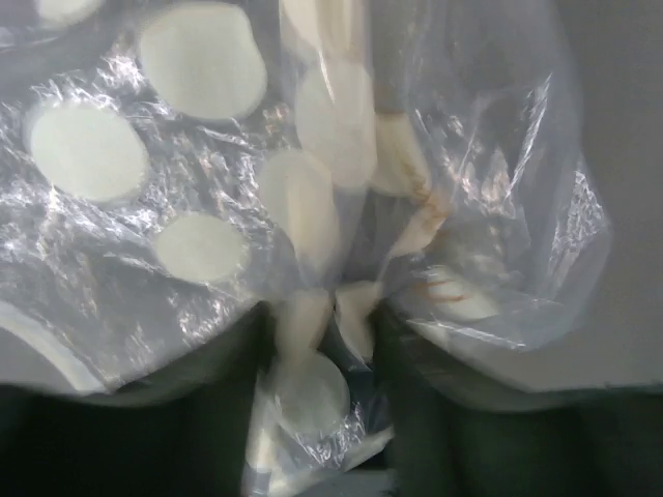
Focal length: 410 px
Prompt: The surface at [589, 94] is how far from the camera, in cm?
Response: 13.0 cm.

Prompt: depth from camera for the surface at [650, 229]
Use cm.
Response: Estimated at 14.1 cm.

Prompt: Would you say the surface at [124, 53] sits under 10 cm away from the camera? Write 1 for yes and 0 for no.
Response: 0

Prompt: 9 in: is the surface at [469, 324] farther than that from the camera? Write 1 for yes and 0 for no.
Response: 0

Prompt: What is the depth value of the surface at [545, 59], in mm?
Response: It's about 139 mm away.

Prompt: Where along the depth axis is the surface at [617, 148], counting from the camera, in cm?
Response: Its depth is about 13.4 cm.

